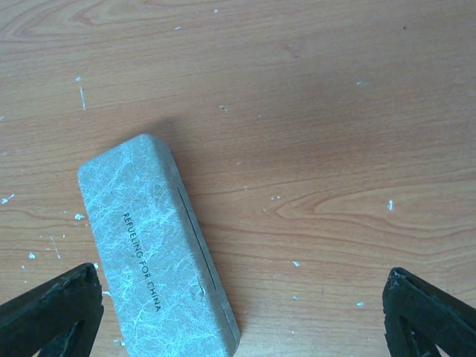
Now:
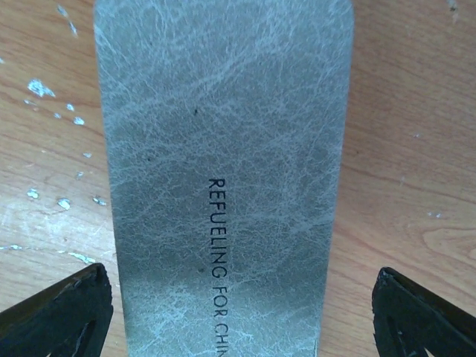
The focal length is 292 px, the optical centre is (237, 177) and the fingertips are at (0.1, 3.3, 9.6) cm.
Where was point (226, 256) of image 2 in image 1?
[140, 245]
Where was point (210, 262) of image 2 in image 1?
[134, 251]
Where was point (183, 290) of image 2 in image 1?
[128, 269]
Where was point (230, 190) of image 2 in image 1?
[131, 216]
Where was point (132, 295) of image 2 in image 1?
[109, 279]
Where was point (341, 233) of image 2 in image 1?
[228, 229]
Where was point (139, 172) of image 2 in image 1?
[99, 222]
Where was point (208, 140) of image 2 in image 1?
[118, 200]
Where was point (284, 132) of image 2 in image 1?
[142, 186]
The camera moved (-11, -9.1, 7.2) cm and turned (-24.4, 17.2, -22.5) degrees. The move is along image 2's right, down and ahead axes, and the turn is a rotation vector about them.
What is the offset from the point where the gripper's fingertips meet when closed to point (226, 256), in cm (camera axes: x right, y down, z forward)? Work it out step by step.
Same point in image 1: (140, 245)
Lens distortion: small
With the camera's turn undone = (140, 245) rotated by (24.4, -17.2, 22.5) degrees = (29, 51)
Parallax in y = 51 - 256 = -205 px
Pixels from centre = 51 - 177 = -126 px
Depth = (focal length · move down - pixels from centre · move ahead) / parallax = (292 · (-9.1) - (-126) · 7.2) / (-205) = (-2657.2 - (-907.2)) / (-205) = -1750 / (-205) = 8.5 cm
Right of the camera = (x - centre x) · depth / focal length = (226 - 237) · 8.5 / 292 = -0.3 cm
Down from the camera = (y - centre y) · depth / focal length = (256 - 177) · 8.5 / 292 = 2.3 cm
Offset = (right, down, depth) - fingertips = (-0.3, 2.3, 8.5) - (0.1, 3.3, 9.6) = (-0.4, -1.0, -1.1) cm
Would closing now pinch that exact spot? maybe
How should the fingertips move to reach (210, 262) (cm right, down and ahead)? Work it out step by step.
Same point in image 1: (134, 251)
Lens distortion: small
With the camera's turn undone = (134, 251) rotated by (24.4, -17.2, 22.5) degrees = (19, 54)
Parallax in y = 54 - 262 = -208 px
Pixels from centre = 54 - 177 = -123 px
Depth = (focal length · move down - pixels from centre · move ahead) / parallax = (292 · (-9.1) - (-123) · 7.2) / (-208) = (-2657.2 - (-885.6)) / (-208) = -1771.6 / (-208) = 8.5 cm
Right of the camera = (x - centre x) · depth / focal length = (210 - 237) · 8.5 / 292 = -0.8 cm
Down from the camera = (y - centre y) · depth / focal length = (262 - 177) · 8.5 / 292 = 2.5 cm
Offset = (right, down, depth) - fingertips = (-0.8, 2.5, 8.5) - (0.1, 3.3, 9.6) = (-0.9, -0.8, -1.1) cm
Would closing now pinch that exact spot? maybe
